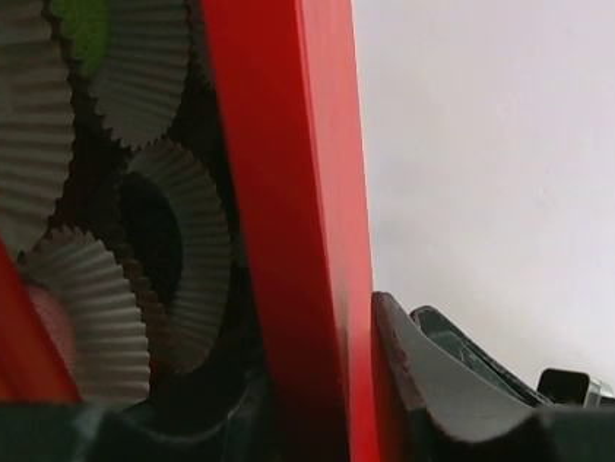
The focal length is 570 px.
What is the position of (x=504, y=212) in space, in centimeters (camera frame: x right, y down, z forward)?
(18.3, -1.8, 52.4)

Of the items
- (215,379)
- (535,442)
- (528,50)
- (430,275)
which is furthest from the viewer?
(430,275)

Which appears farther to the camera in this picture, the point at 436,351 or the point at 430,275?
the point at 430,275

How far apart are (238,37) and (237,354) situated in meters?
0.055

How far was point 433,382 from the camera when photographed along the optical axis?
3.38 inches

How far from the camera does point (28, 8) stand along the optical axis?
145 mm

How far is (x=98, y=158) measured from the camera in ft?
0.554

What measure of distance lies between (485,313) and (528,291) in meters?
0.051

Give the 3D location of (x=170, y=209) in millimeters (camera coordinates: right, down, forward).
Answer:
(-55, -9, 232)

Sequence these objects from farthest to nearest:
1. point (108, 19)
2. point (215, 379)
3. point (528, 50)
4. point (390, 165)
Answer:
1. point (390, 165)
2. point (528, 50)
3. point (108, 19)
4. point (215, 379)

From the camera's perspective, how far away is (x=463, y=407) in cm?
7.5

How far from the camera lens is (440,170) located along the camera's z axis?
0.522m

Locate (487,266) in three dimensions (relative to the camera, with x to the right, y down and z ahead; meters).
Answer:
(0.177, 0.034, 0.558)

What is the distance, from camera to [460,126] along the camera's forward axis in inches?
19.52

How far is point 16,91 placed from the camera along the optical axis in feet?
0.501

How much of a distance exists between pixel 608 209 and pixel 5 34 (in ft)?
1.605

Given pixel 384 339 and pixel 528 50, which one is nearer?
pixel 384 339

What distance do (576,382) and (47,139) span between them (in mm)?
335

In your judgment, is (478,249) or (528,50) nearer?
(528,50)

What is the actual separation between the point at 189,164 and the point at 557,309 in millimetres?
461

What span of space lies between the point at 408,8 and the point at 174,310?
340mm

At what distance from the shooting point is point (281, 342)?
91 mm

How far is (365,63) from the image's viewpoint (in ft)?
1.616
